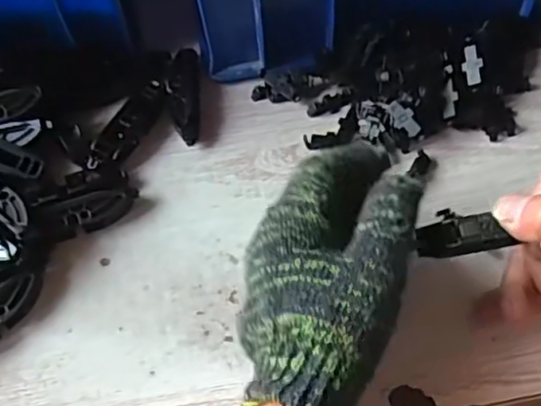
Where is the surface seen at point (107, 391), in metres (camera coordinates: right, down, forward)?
(-0.095, 0.111, 0.364)

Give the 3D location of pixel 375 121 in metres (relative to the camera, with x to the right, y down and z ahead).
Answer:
(0.072, -0.054, 0.443)

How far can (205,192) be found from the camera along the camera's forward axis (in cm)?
43.6

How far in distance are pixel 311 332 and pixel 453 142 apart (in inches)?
8.64

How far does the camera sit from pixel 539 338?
37.7cm

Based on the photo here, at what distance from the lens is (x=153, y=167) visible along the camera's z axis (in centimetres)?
44.8

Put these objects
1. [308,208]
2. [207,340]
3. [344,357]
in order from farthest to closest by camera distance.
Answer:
[207,340], [308,208], [344,357]

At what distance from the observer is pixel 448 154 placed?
44.1 centimetres

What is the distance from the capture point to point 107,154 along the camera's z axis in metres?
0.434

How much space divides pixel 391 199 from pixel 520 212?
2.49 inches

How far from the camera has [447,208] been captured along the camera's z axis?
412 millimetres

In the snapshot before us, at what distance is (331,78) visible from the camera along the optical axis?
47.2 cm

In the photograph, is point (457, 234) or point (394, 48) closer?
point (457, 234)

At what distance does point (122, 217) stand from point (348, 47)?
194 mm

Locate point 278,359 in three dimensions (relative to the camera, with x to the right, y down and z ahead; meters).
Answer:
(0.004, 0.073, 0.290)

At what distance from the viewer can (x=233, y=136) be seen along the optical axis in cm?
46.0

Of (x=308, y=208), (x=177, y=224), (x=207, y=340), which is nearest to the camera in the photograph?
(x=308, y=208)

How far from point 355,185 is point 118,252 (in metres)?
0.170

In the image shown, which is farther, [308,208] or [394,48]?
[394,48]

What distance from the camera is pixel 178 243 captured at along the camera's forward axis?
415 mm

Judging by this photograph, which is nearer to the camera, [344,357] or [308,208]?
[344,357]

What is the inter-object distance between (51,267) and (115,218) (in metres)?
0.051

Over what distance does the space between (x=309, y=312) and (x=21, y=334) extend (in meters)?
0.201
